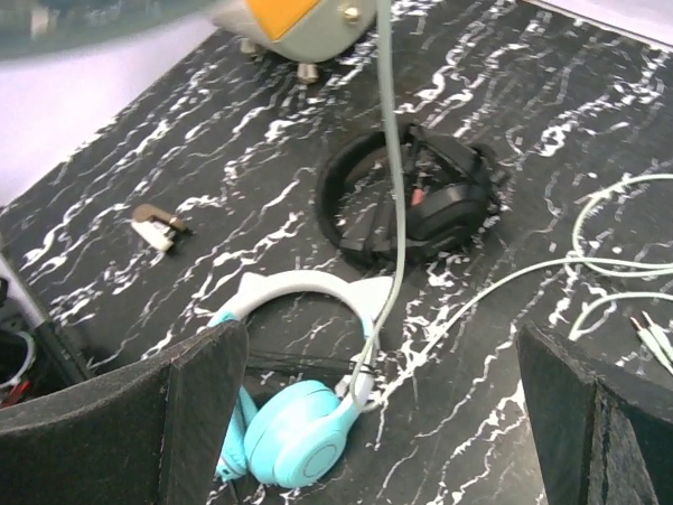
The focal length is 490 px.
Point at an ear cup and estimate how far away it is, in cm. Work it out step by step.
Pixel: (307, 402)
Opposite edges: (258, 479), (312, 381)
Size in the image = √((312 - 258)² + (479 - 381)²) = 112 px
Actual size ≈ 8.6 cm
Distance = focal length · actual size / size in the image = 490 · 8.6 / 112 = 37.6 cm
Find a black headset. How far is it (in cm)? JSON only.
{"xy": [448, 215], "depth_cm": 44.6}
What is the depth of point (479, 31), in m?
0.64
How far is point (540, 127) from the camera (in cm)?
54.6
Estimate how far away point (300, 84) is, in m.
0.66
